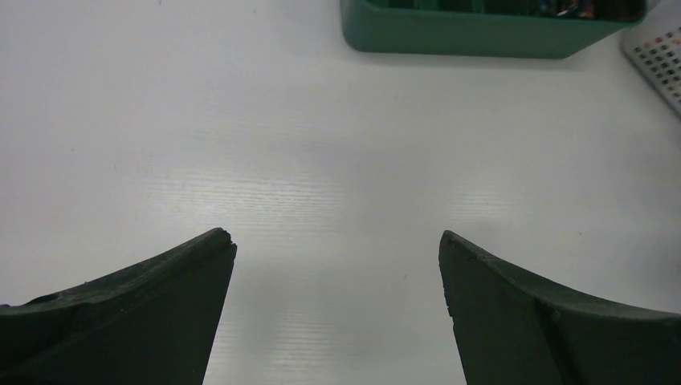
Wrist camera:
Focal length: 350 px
Depth of the surface at 330,340 from the viewer? A rough figure will do. Write numbers in words.
=> three hundred twenty-eight millimetres
What's the range from the camera to the surface at 331,362? A rough figure will do. Write numbers in words.
=> three hundred twenty-five millimetres
Does the surface at 514,85 lie beyond 300 millimetres of the camera? Answer yes or no.
=> yes
Give me the depth of the surface at 364,17. A rough figure will do. Write numbers in words.
=> three hundred six millimetres
Going by depth from the camera, is the surface at 645,172 the nearer one relative to the surface at 167,220? Answer yes or no.
=> no
